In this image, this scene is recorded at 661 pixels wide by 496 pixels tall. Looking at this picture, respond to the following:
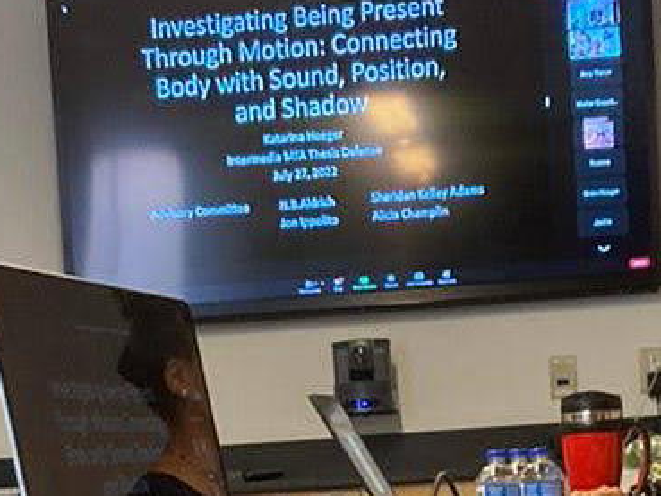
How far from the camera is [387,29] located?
5104mm

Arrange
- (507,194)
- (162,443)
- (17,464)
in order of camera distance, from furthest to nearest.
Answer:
(507,194)
(162,443)
(17,464)

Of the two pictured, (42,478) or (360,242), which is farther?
(360,242)

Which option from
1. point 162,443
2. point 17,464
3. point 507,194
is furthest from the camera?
point 507,194

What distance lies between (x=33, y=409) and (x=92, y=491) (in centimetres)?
9

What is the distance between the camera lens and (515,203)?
5105 mm

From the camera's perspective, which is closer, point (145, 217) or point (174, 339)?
point (174, 339)

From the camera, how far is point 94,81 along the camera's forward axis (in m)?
5.15

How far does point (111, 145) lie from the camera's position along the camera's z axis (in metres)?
5.15

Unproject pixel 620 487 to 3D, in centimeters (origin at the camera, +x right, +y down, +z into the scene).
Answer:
(38, 32, 300)

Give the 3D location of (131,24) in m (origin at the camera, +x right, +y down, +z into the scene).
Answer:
(-0.45, -0.51, 5.13)

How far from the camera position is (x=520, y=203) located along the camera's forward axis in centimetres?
511

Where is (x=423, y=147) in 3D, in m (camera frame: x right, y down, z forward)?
(0.21, -0.23, 5.11)

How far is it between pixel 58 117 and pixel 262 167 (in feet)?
1.58

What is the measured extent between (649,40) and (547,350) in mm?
737

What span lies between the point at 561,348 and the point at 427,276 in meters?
0.35

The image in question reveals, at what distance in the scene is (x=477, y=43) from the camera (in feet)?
16.7

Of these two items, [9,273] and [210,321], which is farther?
[210,321]

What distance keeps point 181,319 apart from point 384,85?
3231 millimetres

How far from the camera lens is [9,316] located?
143cm

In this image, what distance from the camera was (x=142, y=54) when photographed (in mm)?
5138

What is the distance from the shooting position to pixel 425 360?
5191 mm

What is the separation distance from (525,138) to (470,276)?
1.10ft
